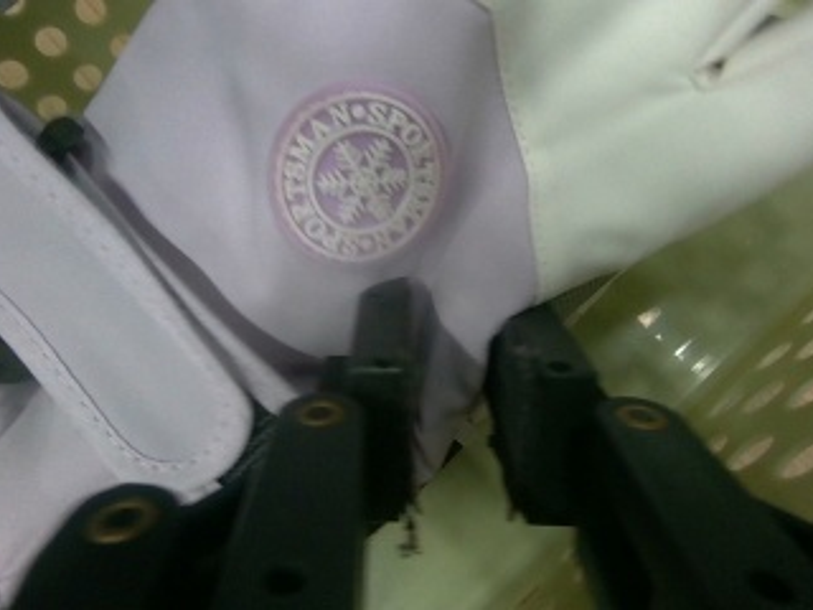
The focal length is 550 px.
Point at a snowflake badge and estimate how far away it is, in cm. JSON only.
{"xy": [359, 148], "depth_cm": 8.3}
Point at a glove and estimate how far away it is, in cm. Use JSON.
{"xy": [473, 146], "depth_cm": 8.5}
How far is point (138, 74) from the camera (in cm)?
8.8
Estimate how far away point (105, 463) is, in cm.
8.0
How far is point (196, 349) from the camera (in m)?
0.078
